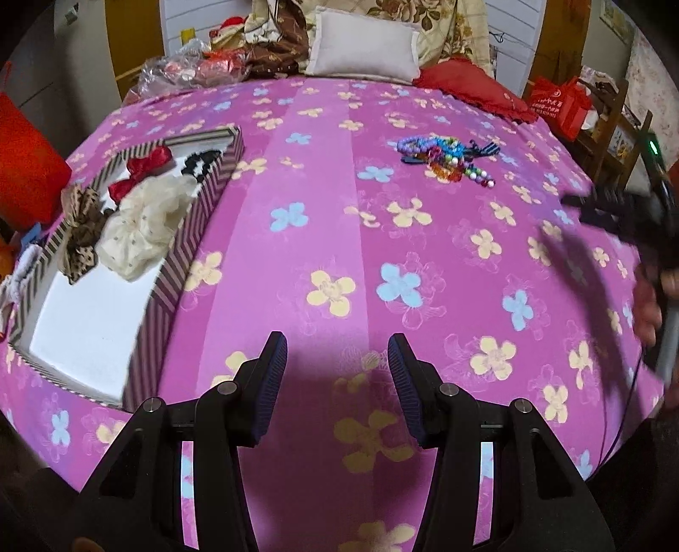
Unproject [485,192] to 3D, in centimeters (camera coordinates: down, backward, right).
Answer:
(-11.1, -28.8, 19.4)

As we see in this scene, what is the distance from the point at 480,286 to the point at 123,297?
0.316 metres

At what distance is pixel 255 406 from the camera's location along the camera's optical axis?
7.3 cm

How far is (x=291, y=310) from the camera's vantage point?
0.185 metres

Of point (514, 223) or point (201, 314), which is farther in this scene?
point (514, 223)

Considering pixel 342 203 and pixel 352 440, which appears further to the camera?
pixel 342 203

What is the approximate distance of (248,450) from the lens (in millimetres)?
129

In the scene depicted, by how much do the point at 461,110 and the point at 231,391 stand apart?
2.334 feet

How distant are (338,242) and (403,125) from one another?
0.989 ft

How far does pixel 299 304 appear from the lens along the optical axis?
188 millimetres

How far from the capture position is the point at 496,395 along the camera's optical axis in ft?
0.495

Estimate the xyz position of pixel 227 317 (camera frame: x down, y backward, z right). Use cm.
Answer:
(2.9, -17.8, -7.9)

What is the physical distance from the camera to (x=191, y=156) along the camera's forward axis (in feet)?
0.918

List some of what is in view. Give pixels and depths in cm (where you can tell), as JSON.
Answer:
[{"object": "striped box", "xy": [187, 251], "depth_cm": 19.2}, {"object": "blue cord", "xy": [456, 148]}, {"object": "red cushion", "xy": [471, 87], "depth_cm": 56.0}, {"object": "cream scrunchie", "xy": [144, 225], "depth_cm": 17.7}, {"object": "pink flowered bedspread", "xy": [323, 204], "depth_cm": 24.9}, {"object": "white cushion", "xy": [365, 47]}]

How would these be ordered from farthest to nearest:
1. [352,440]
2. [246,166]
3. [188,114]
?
1. [188,114]
2. [246,166]
3. [352,440]

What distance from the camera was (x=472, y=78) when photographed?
0.569 metres

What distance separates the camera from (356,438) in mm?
138

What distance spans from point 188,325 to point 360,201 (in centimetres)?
19.3
